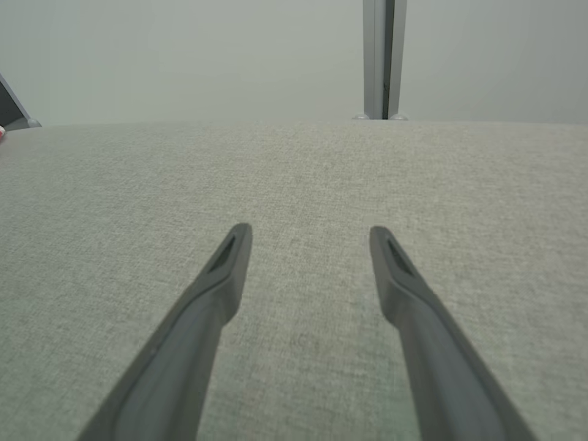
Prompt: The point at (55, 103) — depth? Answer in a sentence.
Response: From the viewpoint of this photo, the point at (55, 103) is 32.0 inches away.

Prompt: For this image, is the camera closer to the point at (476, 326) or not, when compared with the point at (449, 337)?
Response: Nope

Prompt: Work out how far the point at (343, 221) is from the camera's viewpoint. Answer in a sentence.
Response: From where the picture was taken, the point at (343, 221) is about 6.4 inches away.

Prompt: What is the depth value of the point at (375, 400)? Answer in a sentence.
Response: The photo places the point at (375, 400) at a depth of 3.8 inches.

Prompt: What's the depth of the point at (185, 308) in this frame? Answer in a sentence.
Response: The range from the camera to the point at (185, 308) is 2.9 inches.

